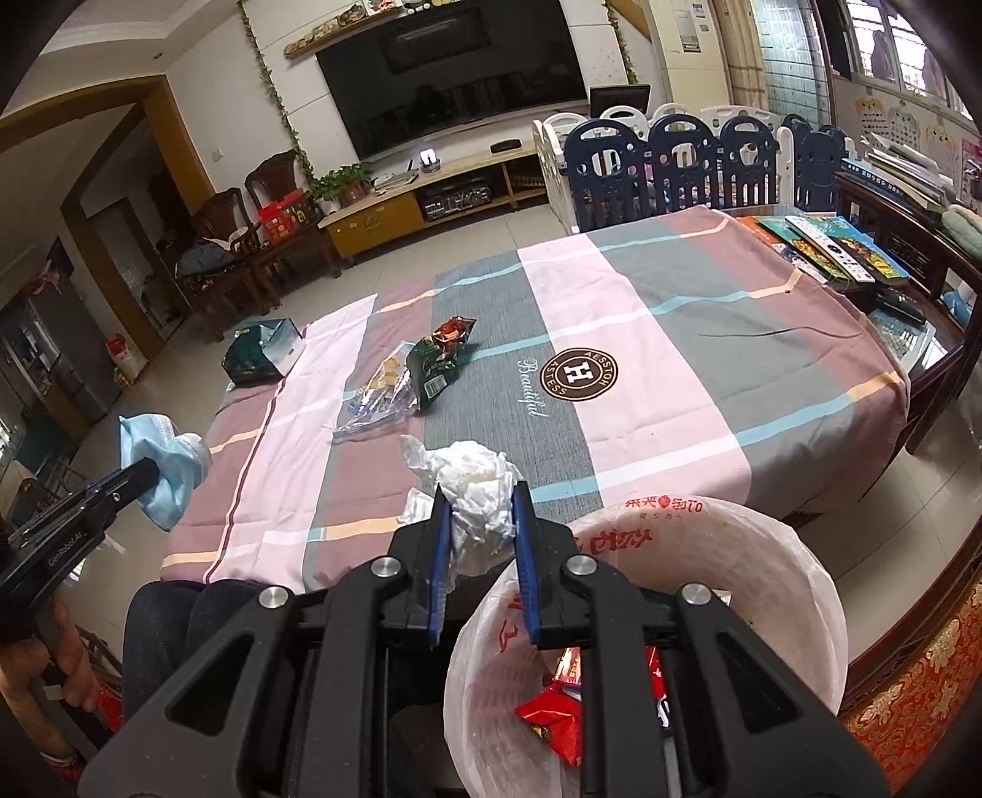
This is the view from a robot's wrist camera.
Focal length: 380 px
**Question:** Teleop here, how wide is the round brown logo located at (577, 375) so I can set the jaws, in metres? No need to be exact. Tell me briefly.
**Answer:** The round brown logo located at (577, 375) measures 0.08 metres across.

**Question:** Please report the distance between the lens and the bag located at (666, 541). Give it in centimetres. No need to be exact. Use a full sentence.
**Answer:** The bag located at (666, 541) is at a depth of 26 centimetres.

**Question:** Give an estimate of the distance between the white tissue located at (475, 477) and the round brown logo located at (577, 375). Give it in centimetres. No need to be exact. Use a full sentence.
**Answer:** The segment joining the white tissue located at (475, 477) and the round brown logo located at (577, 375) has a length of 29 centimetres.

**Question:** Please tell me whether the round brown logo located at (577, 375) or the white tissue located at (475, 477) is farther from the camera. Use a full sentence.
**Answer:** In this photo, of the round brown logo located at (577, 375) and the white tissue located at (475, 477), the more distant one is the round brown logo.

